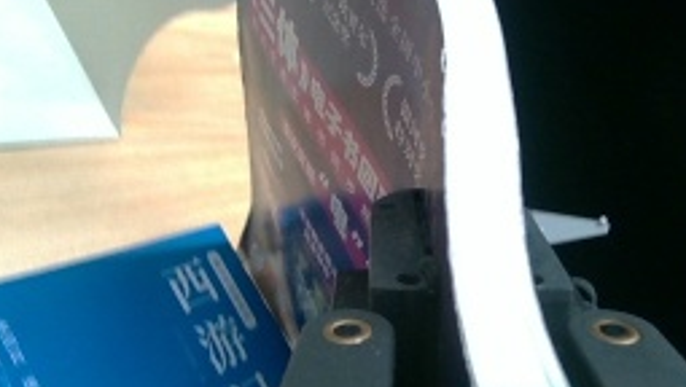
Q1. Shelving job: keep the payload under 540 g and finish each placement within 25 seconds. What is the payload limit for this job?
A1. Under 540 g

Q2. Depth to the spot seen at (x=33, y=33), please. (Unit: mm)
A2. 367 mm

Q3. How far are the spot at (x=673, y=14) and the spot at (x=375, y=374) from each other in mm?
A3. 1205 mm

Q4. For the log: distance between the spot seen at (x=33, y=33) and the blue book seen at (x=41, y=374) in mm?
A4. 230 mm

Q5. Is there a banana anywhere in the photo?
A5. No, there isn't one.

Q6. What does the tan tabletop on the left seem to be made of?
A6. It seems to be made of wood or a wood-look material.

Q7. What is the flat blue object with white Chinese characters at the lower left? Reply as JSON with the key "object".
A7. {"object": "book"}

